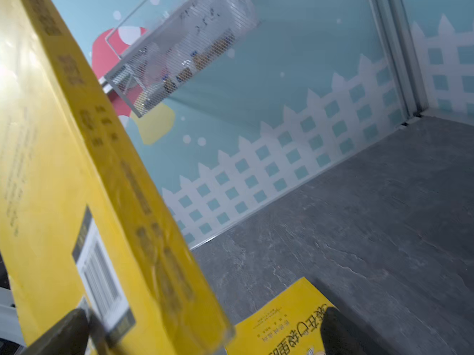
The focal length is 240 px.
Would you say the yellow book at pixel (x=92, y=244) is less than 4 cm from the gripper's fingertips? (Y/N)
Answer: N
